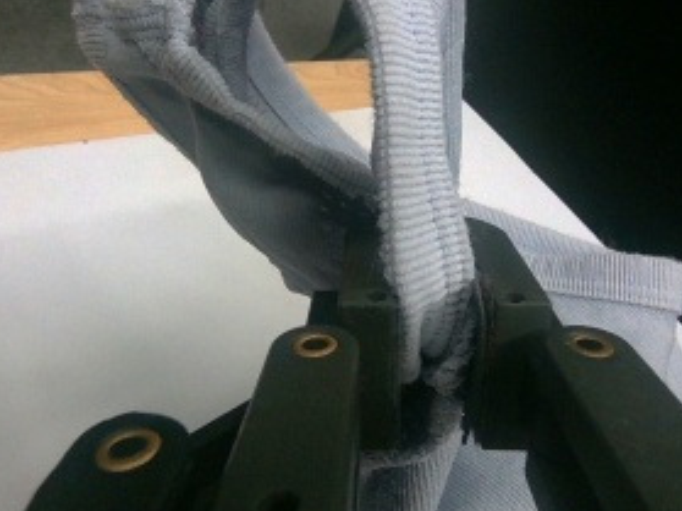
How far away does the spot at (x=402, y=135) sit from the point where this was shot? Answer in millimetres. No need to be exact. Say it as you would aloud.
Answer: eighty-five millimetres
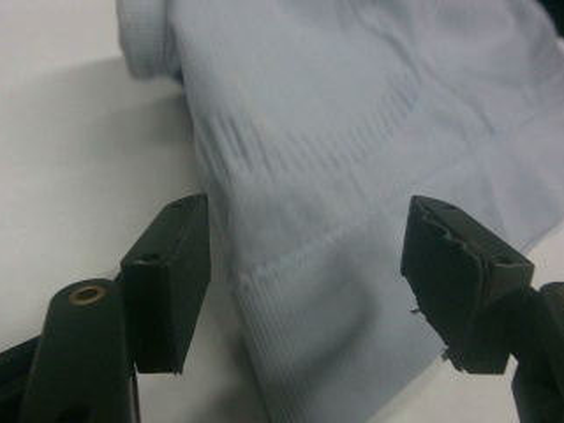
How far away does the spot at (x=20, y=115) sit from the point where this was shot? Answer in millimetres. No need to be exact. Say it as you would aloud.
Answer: one hundred sixty-five millimetres
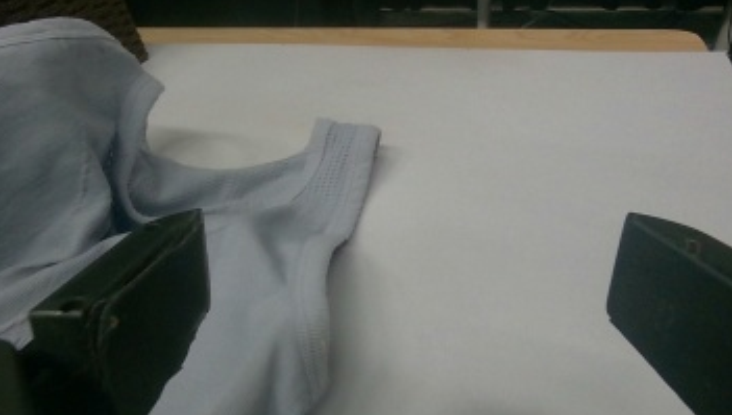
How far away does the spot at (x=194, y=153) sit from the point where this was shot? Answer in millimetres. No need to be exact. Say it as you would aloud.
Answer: three hundred forty-nine millimetres
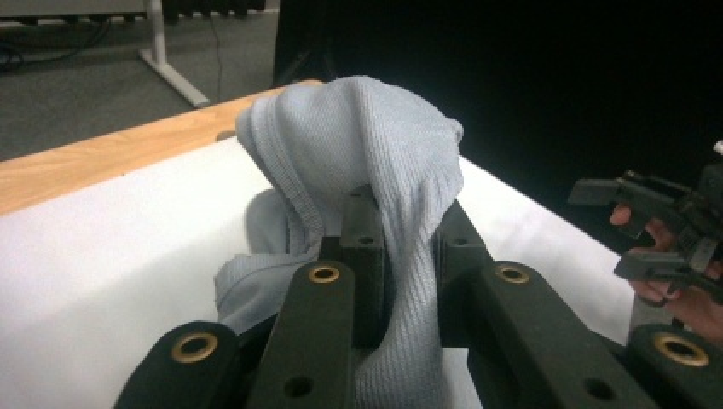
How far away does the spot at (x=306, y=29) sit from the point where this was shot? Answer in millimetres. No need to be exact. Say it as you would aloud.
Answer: one thousand four hundred eighteen millimetres
